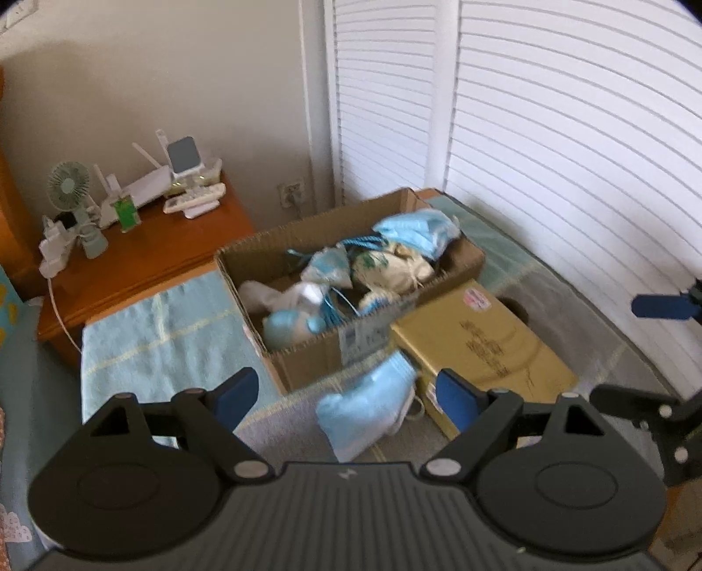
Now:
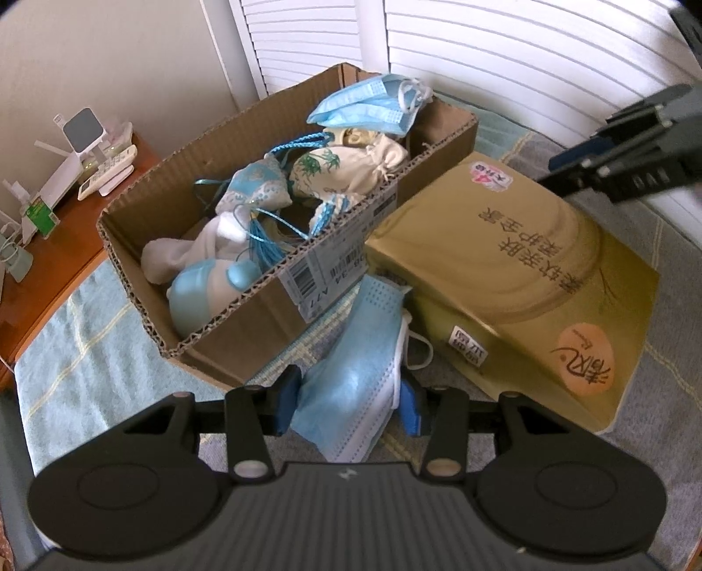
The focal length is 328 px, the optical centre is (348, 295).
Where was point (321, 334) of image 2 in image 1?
[348, 374]
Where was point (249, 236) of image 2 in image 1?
[324, 302]
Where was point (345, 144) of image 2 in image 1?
[394, 252]
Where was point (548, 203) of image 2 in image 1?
[508, 323]
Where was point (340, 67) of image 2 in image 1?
[404, 191]
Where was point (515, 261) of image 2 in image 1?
[473, 354]
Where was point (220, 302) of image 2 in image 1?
[300, 337]
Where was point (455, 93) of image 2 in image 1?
[488, 217]
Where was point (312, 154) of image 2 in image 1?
[371, 254]
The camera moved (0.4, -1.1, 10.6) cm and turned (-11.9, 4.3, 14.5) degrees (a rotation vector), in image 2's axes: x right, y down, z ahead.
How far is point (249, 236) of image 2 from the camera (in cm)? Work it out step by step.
Same point in image 1: (324, 302)
Lens distortion: small
With the camera's turn undone = (324, 302) rotated by (11.9, -4.3, -14.5) degrees = (293, 243)
Disparity in x = 293 − 249 = 44 px
Pixels from centre = 293 − 348 = -55 px
Depth = (focal length × move right − pixels from centre × move ahead) / disparity = (328 × 0.4 − (-55) × 10.6) / 44 = (131.2 − (-583)) / 44 = 714.2 / 44 = 16.2 cm
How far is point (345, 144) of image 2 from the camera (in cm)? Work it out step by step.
Same point in image 1: (394, 252)
Lens distortion: too large to triangulate
Depth ≈ 22.1 cm
